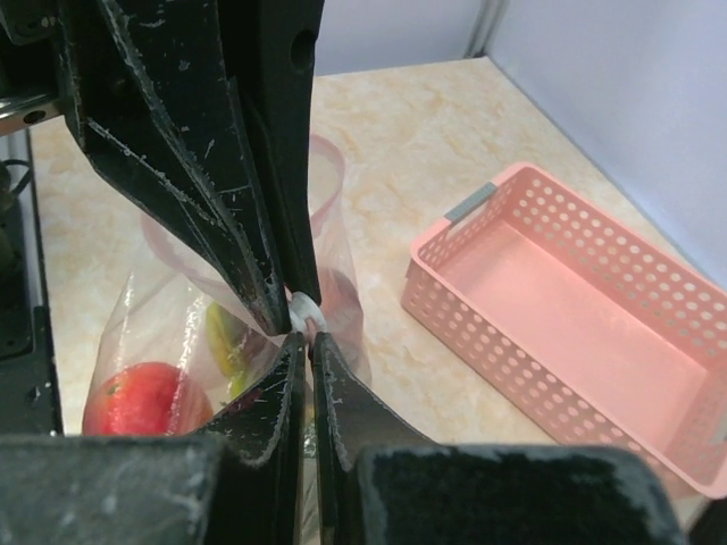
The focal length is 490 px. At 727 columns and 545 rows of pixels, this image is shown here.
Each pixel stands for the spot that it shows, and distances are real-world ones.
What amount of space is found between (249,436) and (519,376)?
15.56 inches

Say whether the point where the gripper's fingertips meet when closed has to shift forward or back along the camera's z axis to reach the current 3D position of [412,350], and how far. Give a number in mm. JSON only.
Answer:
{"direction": "forward", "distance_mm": 332}

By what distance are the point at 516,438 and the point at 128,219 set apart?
17.40 inches

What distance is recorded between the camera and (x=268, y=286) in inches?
5.23

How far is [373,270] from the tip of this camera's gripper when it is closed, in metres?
0.382

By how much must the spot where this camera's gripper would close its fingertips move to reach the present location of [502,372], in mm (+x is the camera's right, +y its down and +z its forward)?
(138, 68, 298)

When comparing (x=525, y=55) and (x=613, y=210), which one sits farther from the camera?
(x=525, y=55)

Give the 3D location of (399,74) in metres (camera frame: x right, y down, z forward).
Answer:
(0.054, -0.308, 0.771)

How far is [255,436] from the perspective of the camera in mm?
73

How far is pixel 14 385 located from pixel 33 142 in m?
0.316

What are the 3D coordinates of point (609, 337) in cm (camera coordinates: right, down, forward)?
(25.7, 6.9, 53.4)

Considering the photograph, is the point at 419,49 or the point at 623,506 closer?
the point at 623,506

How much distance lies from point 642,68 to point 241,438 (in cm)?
74.8

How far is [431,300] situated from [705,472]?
244mm

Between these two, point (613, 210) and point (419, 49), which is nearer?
point (613, 210)

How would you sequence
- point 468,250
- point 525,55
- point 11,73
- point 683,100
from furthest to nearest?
point 525,55, point 683,100, point 468,250, point 11,73

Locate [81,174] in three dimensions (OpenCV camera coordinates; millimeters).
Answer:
(-321, -112, 533)

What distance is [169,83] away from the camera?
3.52 inches

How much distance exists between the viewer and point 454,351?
48.3 cm

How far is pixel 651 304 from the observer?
53.5 cm

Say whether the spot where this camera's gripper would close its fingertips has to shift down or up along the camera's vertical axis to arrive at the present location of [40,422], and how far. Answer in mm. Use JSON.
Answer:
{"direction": "down", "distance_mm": 99}

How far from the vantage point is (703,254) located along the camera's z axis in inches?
25.16

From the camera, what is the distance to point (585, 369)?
19.82 inches

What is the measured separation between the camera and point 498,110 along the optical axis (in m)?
0.758

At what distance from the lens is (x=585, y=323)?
0.539 metres

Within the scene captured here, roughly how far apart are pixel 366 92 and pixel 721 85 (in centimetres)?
42.7

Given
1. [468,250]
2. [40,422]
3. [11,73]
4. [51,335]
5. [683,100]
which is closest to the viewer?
[11,73]
